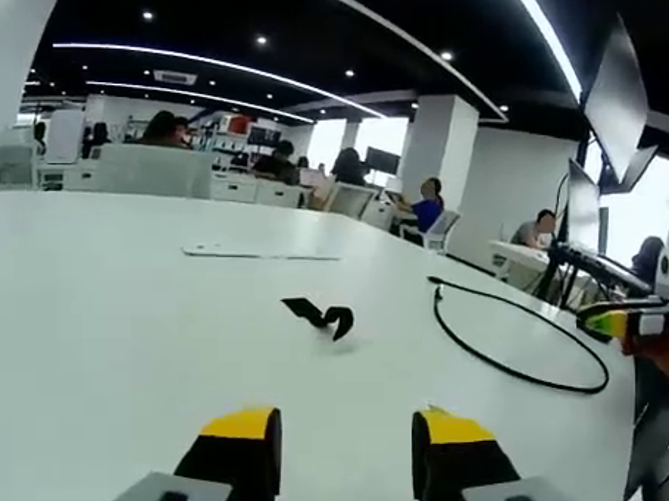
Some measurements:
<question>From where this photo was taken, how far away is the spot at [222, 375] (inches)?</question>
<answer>It's roughly 8.5 inches from the lens.</answer>
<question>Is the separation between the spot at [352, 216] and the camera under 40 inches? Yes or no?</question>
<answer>no</answer>
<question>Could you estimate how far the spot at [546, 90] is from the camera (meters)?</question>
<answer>Looks like 2.908 meters.</answer>
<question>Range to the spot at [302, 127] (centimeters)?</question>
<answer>Somewhere near 635.8 centimeters.</answer>
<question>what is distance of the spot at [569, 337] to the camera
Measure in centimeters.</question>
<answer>44.1 centimeters.</answer>
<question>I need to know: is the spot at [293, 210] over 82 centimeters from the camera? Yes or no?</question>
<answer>yes</answer>
